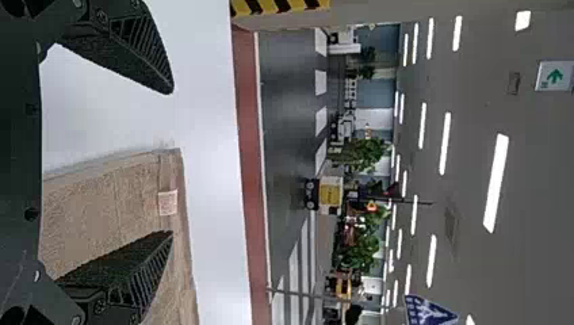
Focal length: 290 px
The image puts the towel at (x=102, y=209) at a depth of 0.25 meters.
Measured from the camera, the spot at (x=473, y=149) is 4.46 meters away.
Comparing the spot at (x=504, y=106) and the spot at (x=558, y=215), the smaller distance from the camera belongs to the spot at (x=558, y=215).
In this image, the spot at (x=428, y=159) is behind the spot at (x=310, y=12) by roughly 5.31 meters.
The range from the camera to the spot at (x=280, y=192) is 4.05 meters.
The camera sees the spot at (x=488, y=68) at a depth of 4.03 meters.
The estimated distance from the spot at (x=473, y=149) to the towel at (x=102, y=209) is 5.17 meters.
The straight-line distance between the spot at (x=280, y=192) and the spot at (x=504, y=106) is 2.98 meters.
